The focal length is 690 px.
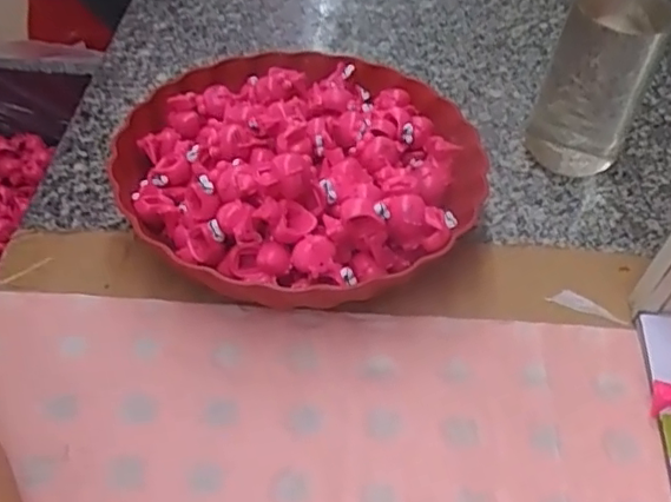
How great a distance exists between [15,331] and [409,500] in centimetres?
24.0

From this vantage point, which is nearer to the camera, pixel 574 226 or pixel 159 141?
pixel 159 141

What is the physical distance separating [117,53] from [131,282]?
21.5 centimetres

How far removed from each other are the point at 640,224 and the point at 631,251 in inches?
1.10

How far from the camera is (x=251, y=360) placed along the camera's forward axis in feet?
1.310

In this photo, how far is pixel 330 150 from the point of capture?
0.452 metres

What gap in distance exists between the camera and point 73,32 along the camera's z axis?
918mm

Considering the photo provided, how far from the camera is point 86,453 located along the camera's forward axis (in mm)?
357

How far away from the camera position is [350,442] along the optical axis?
36.8 centimetres

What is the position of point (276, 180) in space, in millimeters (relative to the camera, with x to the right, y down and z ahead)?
(-33, -39, 384)

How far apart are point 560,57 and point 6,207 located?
0.514m

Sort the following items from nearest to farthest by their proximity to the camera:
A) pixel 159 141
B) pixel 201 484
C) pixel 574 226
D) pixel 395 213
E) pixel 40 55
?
pixel 201 484, pixel 395 213, pixel 159 141, pixel 574 226, pixel 40 55

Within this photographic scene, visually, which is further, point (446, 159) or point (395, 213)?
point (446, 159)

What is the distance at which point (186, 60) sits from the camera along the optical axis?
55.8 cm

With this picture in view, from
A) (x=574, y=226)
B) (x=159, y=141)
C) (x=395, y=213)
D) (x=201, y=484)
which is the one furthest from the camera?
(x=574, y=226)

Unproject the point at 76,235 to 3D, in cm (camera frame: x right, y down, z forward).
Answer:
(-16.5, -1.0, 43.9)

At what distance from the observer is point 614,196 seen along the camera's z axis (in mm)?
514

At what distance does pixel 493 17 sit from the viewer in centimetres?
65.2

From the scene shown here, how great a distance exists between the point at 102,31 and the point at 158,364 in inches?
25.88

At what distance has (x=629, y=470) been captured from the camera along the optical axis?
1.207 feet

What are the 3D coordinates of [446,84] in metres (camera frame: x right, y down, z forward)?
(0.094, -0.141, 0.586)

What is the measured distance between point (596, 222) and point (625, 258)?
42mm

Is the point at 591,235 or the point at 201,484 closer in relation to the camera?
the point at 201,484
